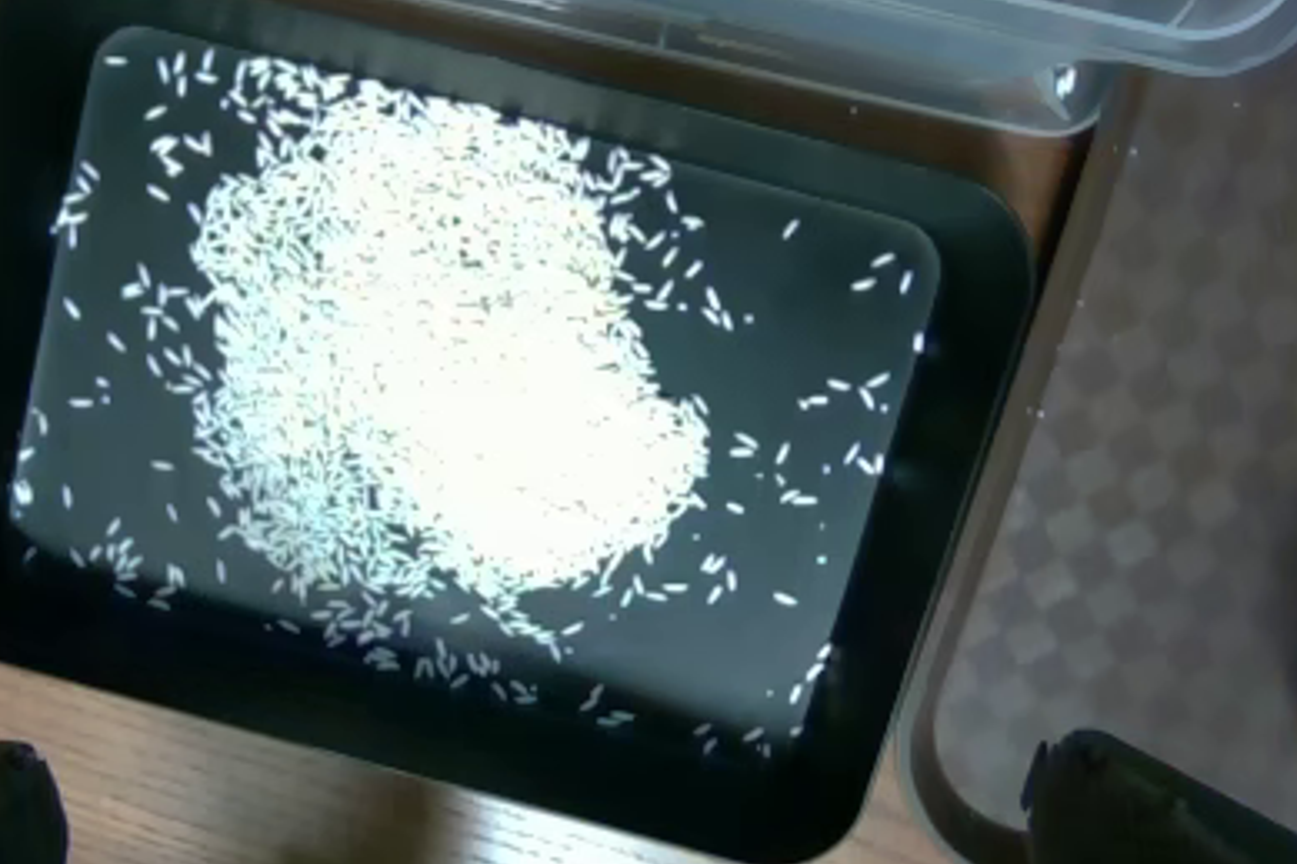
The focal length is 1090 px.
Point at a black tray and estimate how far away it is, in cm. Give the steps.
Pixel: (751, 805)
Opposite edges: (348, 751), (529, 71)
Size in pixels = sqrt((529 - 348)^2 + (751 - 71)^2) = 704 px
Physical size ≈ 19.8 cm
Depth = focal length * physical size / size in pixels = 1090 * 19.8 / 704 = 30.7 cm
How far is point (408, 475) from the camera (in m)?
0.317
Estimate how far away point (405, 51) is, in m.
0.298
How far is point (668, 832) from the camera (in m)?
0.300
